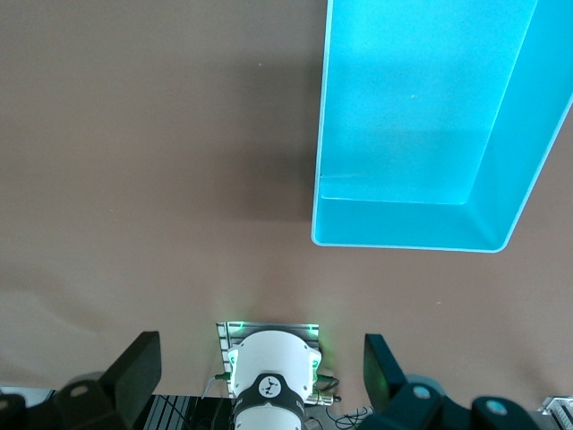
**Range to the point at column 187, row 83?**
Approx. 42.8 cm

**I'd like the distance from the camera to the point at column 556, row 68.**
Approx. 34.1 cm

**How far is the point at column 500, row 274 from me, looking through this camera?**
Approx. 57.2 cm

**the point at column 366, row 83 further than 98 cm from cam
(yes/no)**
No

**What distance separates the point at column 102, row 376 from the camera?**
Approx. 11.5 cm

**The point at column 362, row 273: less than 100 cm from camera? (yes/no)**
Yes

